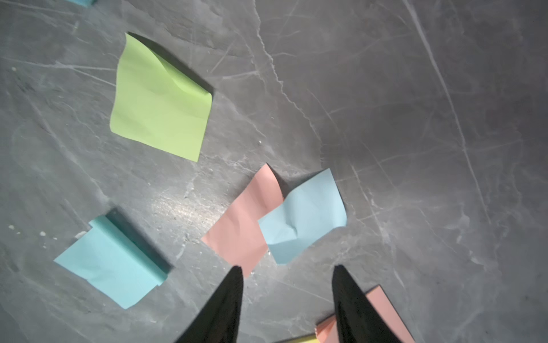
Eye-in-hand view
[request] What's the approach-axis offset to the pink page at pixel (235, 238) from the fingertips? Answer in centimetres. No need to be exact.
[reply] Still 5 cm.
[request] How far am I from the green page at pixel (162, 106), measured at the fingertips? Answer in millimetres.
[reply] About 153 mm from the green page at pixel (162, 106).
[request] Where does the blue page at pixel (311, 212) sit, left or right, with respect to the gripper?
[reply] Right, I think.
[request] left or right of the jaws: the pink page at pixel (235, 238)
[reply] The pink page at pixel (235, 238)? left.
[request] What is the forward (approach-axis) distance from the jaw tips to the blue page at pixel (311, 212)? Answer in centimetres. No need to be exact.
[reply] 7 cm more.
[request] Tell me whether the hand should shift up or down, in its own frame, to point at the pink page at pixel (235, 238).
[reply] For pointing at the pink page at pixel (235, 238), the required vertical shift in the gripper's own frame is down.
